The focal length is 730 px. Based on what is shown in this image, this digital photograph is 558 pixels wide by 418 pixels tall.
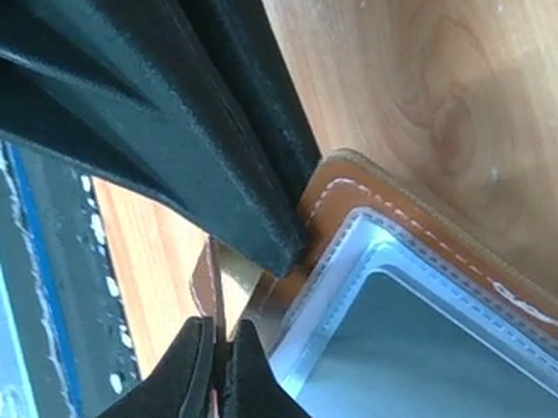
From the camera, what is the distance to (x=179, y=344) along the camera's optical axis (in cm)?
12.3

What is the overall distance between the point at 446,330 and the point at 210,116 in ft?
0.176

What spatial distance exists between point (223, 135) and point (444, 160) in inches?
2.07

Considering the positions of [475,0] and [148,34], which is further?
[475,0]

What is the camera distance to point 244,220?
0.413 ft

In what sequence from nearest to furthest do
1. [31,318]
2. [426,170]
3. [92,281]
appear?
[426,170] → [92,281] → [31,318]

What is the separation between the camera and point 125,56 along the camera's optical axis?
0.369 ft

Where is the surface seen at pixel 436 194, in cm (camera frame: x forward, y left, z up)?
(15.3, -3.2, 0.3)

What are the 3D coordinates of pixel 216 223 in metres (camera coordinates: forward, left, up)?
(0.131, 0.011, -0.003)

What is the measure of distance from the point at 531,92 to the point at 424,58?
0.082 ft

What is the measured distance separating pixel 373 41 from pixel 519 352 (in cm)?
7.4

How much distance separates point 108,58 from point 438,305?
68mm

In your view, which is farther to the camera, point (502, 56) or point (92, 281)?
point (92, 281)

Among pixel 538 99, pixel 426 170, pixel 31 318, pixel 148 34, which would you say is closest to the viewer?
pixel 148 34

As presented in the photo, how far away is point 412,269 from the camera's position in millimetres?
123

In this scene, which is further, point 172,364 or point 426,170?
point 426,170

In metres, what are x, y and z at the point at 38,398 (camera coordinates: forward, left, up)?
(0.358, 0.121, -0.095)

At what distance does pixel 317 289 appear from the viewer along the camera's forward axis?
0.132m

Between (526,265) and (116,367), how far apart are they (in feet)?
0.641

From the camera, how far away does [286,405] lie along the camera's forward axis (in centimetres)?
9.5

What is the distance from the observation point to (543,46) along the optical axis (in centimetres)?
13.0

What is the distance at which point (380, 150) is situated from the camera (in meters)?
0.163

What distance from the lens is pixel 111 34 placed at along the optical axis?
0.358 ft
